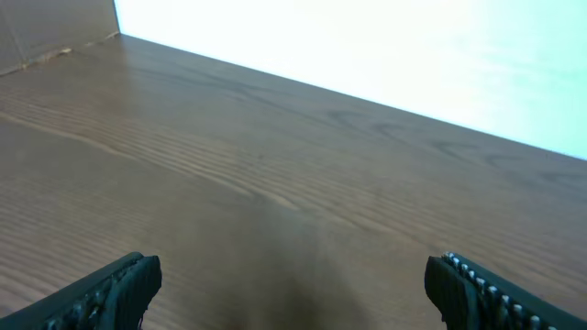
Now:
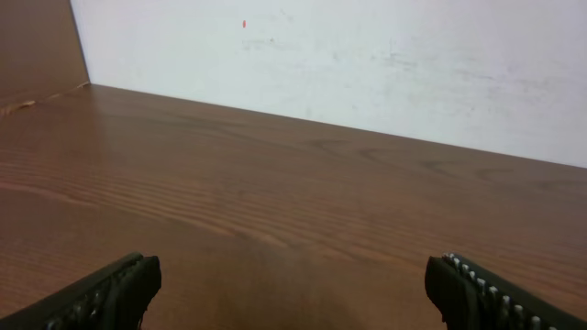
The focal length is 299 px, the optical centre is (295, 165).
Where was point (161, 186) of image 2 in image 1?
[190, 144]
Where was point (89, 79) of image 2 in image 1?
[119, 28]
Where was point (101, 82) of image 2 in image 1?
[129, 33]
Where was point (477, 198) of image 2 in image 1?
[480, 182]
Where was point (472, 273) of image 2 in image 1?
on the gripper
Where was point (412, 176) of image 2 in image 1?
[422, 155]
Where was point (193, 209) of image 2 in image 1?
[218, 168]
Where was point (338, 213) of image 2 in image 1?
[348, 184]
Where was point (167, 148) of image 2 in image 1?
[194, 107]
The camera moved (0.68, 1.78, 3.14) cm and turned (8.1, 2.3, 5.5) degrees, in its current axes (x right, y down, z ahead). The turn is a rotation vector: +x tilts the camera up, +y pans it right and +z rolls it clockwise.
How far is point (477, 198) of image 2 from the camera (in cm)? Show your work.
Same point in image 1: (480, 182)
Lens distortion: small
With the camera's turn undone = (480, 182) rotated by (-8.1, -2.3, -5.5) degrees = (469, 207)
Parallax in y = 207 - 198 = 9 px, too small to triangulate
Estimated depth ≈ 44.8 cm
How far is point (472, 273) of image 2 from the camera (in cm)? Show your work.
Same point in image 1: it moves with the camera, so can't triangulate
Estimated depth ≈ 7.8 cm
